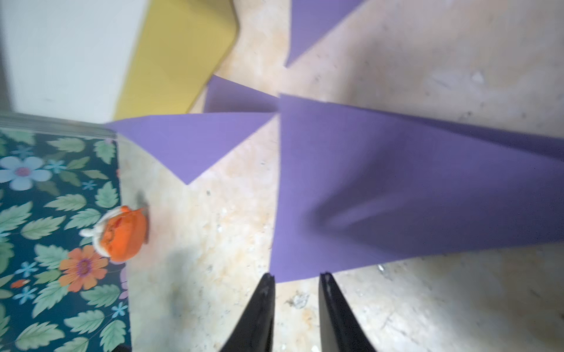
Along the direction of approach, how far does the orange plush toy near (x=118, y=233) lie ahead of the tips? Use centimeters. 20.7 cm.
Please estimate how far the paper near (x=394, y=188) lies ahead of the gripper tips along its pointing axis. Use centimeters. 3.3 cm.
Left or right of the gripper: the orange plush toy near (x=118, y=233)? Left.
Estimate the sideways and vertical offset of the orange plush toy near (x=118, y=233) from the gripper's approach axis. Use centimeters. Left 31.4 cm; down 16.5 cm.
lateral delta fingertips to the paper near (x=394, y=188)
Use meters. Right 0.057 m.
